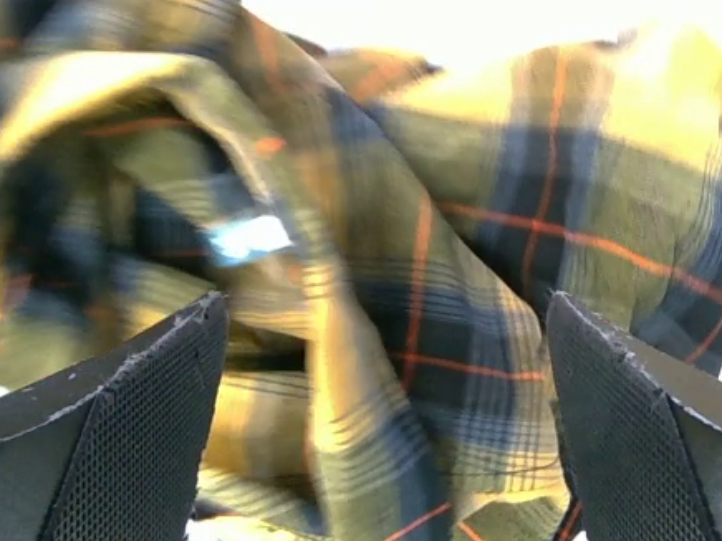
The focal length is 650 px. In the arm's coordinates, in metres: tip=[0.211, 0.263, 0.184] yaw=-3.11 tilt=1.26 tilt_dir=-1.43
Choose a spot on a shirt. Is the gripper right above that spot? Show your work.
Shirt: at (534, 197)
Going straight down, the gripper lands at: (469, 360)
Offset right in the image ≈ 0.025 m
Offset up in the image ≈ 0.064 m
Image right, in the arm's axes = (cos(yaw), sin(yaw)) = (cos(-3.11), sin(-3.11)) = (-1.000, -0.032)
Image up, in the arm's axes = (-sin(yaw), cos(yaw)) = (0.032, -1.000)
Move = offset right × image right + offset up × image up = 0.025 × (-1.000, -0.032) + 0.064 × (0.032, -1.000) = (-0.023, -0.065) m
Target = tip + move = (0.211, 0.263) + (-0.023, -0.065) = (0.188, 0.198) m
Length of the move = √((-0.023)² + (-0.065)²) = 0.069 m
Lined up (within 0.02 m)? 0.069 ≥ 0.02, so no
